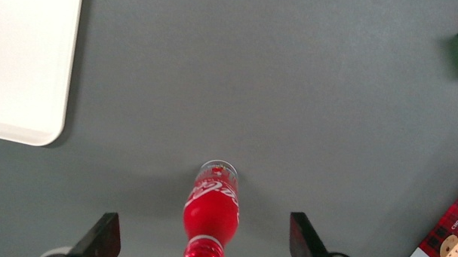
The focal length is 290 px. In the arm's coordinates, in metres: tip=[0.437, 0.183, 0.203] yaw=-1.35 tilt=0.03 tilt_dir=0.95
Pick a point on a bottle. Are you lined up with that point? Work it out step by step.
Bottle: pixel (210, 225)
Going straight down, the gripper lands at: (216, 142)
Gap right in the image ≈ 0.000 m
Gap up in the image ≈ -0.040 m
Image right, in the arm's axes = (cos(yaw), sin(yaw)) = (cos(-1.35), sin(-1.35)) = (0.219, -0.976)
Image up, in the arm's axes = (-sin(yaw), cos(yaw)) = (0.976, 0.219)
Move = gap right × image right + gap up × image up = 0.000 × (0.219, -0.976) + (-0.040) × (0.976, 0.219) = (-0.039, -0.009) m
Goal = tip + move = (0.437, 0.183) + (-0.039, -0.009) = (0.398, 0.174) m
Length of the move = √((-0.039)² + (-0.009)²) = 0.040 m
Lined up (within 0.02 m)? 0.040 ≥ 0.02, so no
